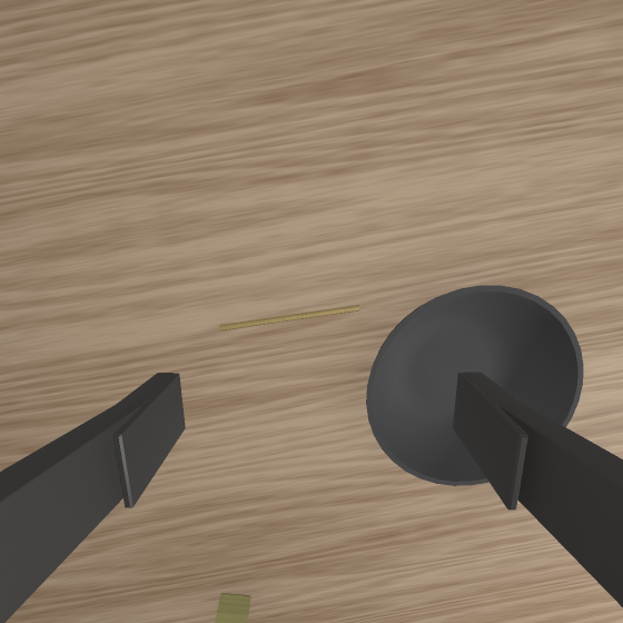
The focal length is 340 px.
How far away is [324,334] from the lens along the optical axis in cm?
20.3

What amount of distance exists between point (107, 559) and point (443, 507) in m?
0.24

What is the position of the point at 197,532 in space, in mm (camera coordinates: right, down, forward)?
(-79, 153, 234)

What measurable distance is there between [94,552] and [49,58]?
300 millimetres

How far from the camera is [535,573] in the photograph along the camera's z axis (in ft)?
0.84

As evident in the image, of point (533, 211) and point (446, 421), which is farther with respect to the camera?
point (446, 421)

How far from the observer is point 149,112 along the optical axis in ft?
0.56

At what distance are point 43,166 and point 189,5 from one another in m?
0.11

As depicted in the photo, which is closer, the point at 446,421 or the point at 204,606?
the point at 446,421

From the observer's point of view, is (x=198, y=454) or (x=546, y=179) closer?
(x=546, y=179)

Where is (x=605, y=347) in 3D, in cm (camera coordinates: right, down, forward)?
(18.5, 2.3, 21.2)

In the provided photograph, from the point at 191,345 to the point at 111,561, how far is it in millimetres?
174

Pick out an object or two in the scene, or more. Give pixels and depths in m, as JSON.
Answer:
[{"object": "block", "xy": [233, 609], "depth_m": 0.238}, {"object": "bowl", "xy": [462, 343], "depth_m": 0.203}]

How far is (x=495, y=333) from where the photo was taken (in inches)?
7.89

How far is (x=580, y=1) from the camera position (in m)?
0.17

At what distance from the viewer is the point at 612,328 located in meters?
0.21

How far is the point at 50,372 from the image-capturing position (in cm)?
20.2

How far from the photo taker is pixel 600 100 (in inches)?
6.96
